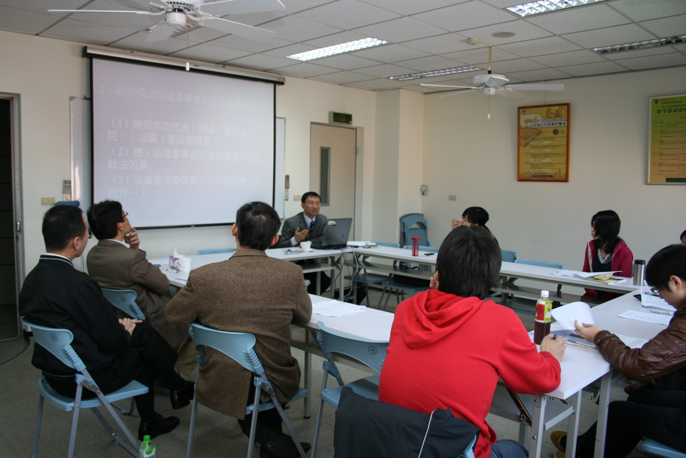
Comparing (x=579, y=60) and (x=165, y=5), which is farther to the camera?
(x=579, y=60)

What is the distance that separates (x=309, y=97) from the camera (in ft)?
20.7

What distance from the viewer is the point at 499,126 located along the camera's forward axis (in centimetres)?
641

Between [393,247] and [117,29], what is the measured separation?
3416 millimetres

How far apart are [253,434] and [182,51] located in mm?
4119

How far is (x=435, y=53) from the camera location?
479 cm

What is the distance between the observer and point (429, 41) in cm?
436

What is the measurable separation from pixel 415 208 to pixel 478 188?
39.7 inches

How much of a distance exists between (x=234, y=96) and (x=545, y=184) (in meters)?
3.93

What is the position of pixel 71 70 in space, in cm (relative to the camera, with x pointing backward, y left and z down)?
(-454, 253, -148)

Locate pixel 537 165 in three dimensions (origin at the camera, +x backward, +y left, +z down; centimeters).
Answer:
(-610, -244, -79)

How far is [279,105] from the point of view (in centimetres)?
603

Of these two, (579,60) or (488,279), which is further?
(579,60)

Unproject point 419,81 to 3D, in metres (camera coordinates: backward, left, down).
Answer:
(-6.24, -0.98, -1.89)

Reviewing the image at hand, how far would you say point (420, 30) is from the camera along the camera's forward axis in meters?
4.07

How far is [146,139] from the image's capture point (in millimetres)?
4973

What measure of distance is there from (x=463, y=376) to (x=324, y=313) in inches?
51.2

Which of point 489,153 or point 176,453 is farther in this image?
point 489,153

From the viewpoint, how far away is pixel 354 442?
1277 mm

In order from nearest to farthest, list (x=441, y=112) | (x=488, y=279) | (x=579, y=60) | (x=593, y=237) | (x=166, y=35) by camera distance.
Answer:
(x=488, y=279), (x=166, y=35), (x=593, y=237), (x=579, y=60), (x=441, y=112)

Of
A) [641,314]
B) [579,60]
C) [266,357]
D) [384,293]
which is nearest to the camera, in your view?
[266,357]

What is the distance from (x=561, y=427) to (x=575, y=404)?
3.92ft

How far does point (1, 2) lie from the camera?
11.4ft
